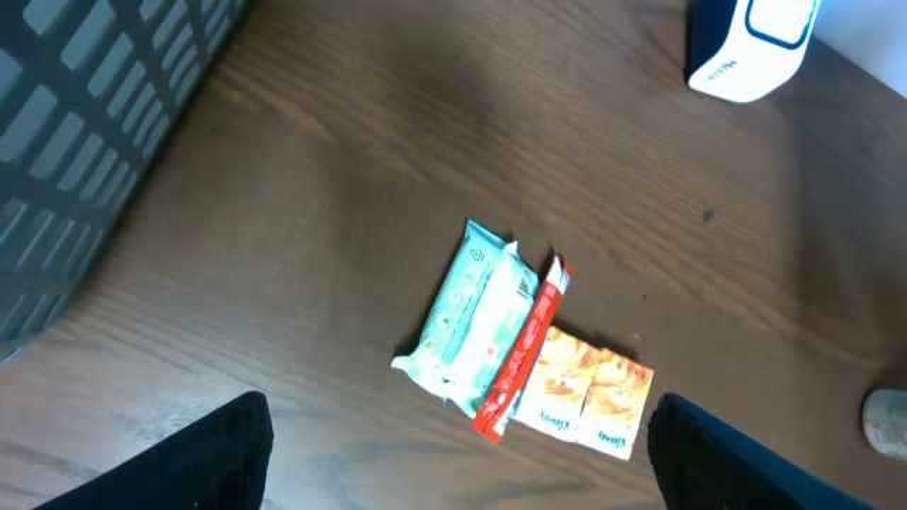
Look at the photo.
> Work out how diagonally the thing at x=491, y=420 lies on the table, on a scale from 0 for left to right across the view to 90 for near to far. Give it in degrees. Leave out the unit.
59
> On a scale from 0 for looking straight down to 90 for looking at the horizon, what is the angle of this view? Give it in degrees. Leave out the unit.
19
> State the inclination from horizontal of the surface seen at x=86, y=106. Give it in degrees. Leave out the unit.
85
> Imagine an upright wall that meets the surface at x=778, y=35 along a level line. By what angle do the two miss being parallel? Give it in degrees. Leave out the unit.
76
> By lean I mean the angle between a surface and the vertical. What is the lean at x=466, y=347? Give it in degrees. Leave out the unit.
86
